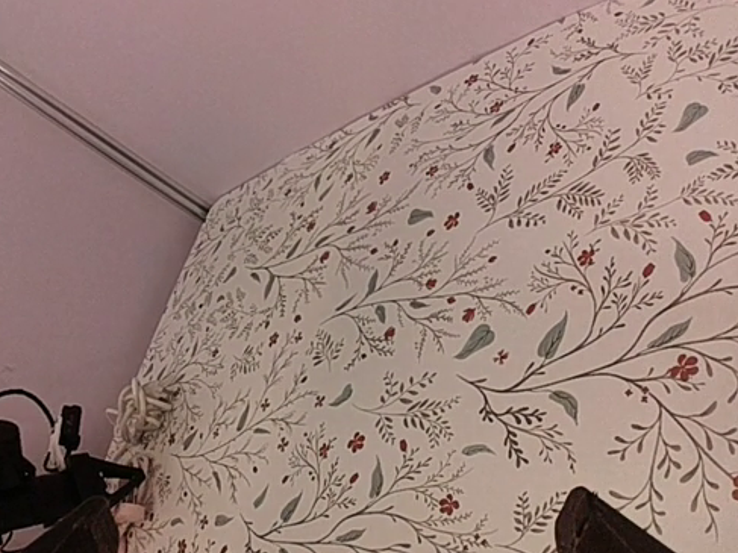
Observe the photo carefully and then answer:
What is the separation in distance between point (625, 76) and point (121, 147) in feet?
2.77

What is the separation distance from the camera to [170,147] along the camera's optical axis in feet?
2.78

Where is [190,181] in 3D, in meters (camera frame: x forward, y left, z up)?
(0.933, 0.339, 0.181)

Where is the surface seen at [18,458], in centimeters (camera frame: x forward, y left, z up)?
(42.9, 36.0, -19.3)

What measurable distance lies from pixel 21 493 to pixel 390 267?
46.1 centimetres

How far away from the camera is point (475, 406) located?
12.99 inches

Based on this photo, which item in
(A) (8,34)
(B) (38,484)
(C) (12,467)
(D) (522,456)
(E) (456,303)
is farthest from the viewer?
(A) (8,34)

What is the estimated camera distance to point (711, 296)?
248 millimetres

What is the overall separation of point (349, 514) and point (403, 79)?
0.49 m

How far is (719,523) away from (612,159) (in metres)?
0.26

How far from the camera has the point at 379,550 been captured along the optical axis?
317mm

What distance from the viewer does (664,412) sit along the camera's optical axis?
0.24m

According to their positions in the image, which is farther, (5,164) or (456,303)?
(5,164)

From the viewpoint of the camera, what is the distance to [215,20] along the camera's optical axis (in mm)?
581

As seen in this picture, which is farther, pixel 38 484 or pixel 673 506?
pixel 38 484

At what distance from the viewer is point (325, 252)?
57.0 cm

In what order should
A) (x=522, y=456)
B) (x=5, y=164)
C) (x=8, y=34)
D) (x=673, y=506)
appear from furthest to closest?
(x=5, y=164) → (x=8, y=34) → (x=522, y=456) → (x=673, y=506)

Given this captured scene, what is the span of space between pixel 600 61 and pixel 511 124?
103 millimetres

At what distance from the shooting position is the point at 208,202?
97.8cm

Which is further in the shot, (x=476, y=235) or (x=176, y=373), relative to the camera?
(x=176, y=373)

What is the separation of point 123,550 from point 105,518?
61.0cm

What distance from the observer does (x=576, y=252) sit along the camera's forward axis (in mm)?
333

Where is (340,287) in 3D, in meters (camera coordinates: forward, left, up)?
(0.513, 0.029, -0.010)
